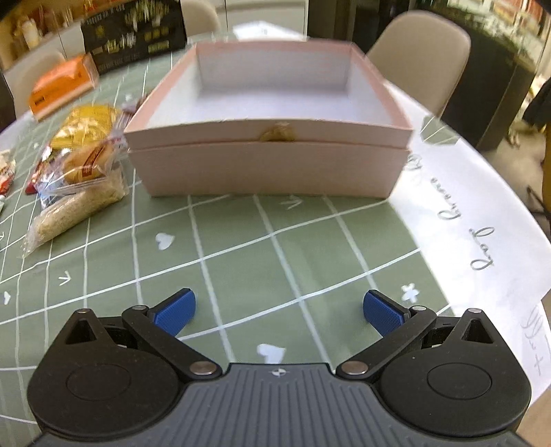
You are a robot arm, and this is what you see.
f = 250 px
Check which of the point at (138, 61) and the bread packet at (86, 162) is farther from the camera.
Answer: The point at (138, 61).
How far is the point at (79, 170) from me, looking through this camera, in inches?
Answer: 6.2 in.
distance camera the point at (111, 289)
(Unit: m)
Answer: 0.150 m.
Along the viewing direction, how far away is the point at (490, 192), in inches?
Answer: 7.1 in.
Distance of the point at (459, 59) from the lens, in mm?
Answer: 468 mm.
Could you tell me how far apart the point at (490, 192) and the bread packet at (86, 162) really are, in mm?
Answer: 363 mm.
